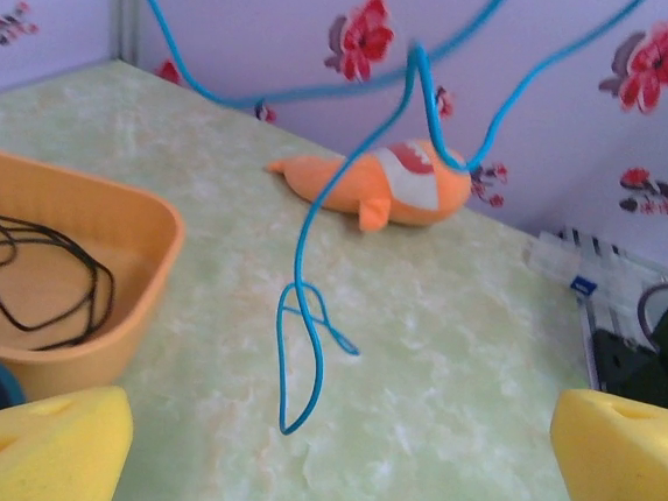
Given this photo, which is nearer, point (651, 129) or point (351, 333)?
point (351, 333)

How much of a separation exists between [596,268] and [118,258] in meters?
0.555

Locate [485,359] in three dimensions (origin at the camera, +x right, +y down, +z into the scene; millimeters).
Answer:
(137, 98, 413)

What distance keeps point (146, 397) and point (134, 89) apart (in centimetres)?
47.2

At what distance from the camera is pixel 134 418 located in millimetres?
290

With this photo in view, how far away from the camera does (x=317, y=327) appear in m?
0.388

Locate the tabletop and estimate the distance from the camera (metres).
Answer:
[452, 346], 0.415 metres

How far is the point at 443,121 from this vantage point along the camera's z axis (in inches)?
25.18

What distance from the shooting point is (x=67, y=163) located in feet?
1.505

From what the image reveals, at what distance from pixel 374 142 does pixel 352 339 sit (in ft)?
1.260

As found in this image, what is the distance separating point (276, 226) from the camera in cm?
47.7

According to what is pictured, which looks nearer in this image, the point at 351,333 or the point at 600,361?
the point at 351,333

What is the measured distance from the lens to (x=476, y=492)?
0.315 meters

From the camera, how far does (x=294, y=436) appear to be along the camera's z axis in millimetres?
311

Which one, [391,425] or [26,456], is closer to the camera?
[26,456]

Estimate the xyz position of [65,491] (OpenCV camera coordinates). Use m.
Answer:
(-0.043, 0.039, 0.074)

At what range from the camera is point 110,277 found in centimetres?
35.3

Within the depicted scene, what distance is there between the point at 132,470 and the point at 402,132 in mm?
545
